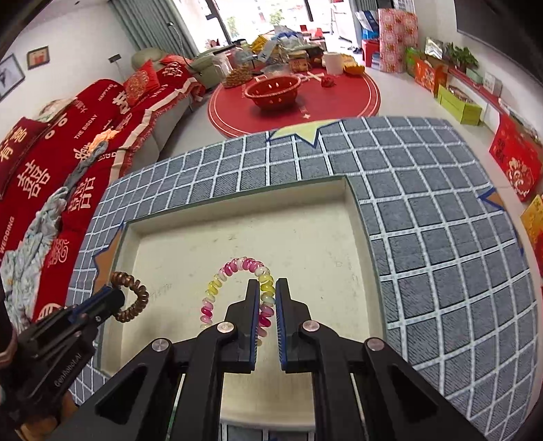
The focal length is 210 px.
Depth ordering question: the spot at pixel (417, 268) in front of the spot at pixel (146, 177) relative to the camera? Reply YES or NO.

YES.

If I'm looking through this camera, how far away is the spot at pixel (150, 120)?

~114.1 centimetres.

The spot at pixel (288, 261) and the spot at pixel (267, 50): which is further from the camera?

The spot at pixel (267, 50).

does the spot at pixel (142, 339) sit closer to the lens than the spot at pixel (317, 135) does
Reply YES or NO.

YES.

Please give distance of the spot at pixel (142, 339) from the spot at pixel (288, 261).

~19.1 centimetres.

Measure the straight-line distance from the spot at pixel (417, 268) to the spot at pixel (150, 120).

~153.9 centimetres.

